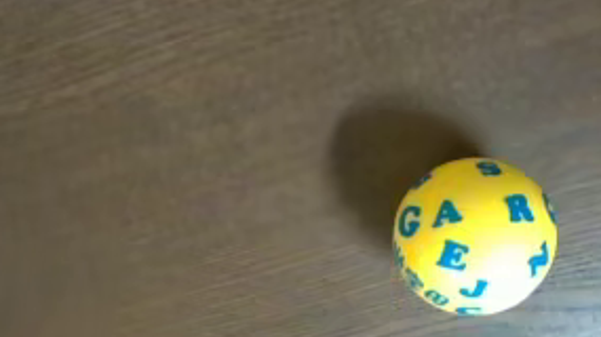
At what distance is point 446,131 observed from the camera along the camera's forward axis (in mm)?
326

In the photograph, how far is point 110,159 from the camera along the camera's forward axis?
326 millimetres

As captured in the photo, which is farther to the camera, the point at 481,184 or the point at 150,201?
the point at 150,201

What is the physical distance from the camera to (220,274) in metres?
0.331

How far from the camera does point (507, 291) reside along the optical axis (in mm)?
271

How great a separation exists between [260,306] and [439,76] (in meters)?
0.138

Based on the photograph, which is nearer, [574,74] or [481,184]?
[481,184]

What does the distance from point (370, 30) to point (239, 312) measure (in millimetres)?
148

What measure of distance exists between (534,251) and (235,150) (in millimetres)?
140

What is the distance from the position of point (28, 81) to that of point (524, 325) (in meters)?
0.266

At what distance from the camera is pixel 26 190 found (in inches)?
12.88

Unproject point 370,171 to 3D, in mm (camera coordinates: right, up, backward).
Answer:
(32, -2, -327)

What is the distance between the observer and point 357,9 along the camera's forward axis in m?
0.322

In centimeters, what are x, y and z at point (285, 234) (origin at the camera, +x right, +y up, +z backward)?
(-0.8, -3.2, -33.0)

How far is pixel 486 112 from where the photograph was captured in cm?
32.6

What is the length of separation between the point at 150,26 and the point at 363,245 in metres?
0.145

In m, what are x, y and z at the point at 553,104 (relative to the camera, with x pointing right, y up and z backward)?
(0.115, 0.029, -0.325)

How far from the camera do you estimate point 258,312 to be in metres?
0.333

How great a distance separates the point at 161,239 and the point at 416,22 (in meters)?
0.157

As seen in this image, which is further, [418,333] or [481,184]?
[418,333]

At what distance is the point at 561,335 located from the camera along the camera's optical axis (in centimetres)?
33.4
